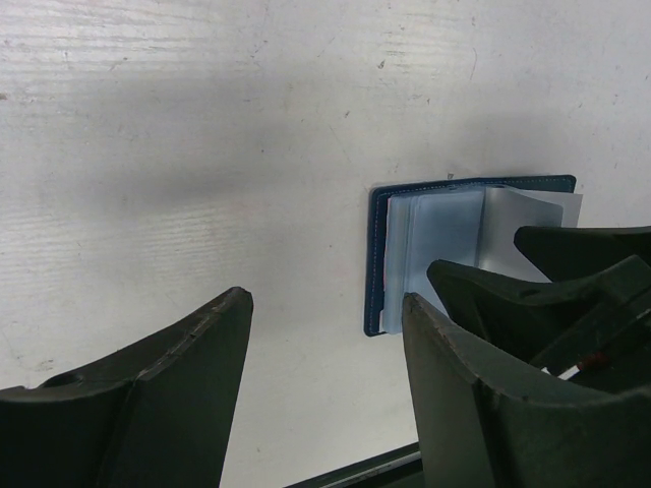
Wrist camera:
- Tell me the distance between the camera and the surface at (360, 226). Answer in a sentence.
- The depth is 275 mm.
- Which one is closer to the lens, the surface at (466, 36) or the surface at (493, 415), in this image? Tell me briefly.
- Should be the surface at (493, 415).
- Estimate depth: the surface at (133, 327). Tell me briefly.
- About 241 mm.
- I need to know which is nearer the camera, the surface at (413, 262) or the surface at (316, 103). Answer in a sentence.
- The surface at (316, 103) is nearer the lens.
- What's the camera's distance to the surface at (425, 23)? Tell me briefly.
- Somewhere near 249 mm.
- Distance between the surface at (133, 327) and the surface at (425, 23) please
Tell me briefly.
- About 235 mm.
